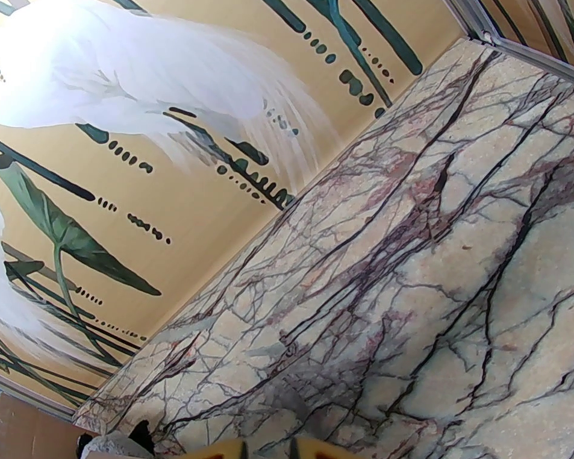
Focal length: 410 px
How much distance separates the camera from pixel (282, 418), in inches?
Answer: 14.9 inches
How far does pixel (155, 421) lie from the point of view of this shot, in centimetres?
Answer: 53.8 centimetres
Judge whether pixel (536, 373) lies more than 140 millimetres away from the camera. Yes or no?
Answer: yes
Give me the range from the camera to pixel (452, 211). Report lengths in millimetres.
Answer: 364 millimetres
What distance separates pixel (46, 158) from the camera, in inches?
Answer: 19.6 inches
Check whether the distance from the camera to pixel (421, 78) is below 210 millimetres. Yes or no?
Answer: no
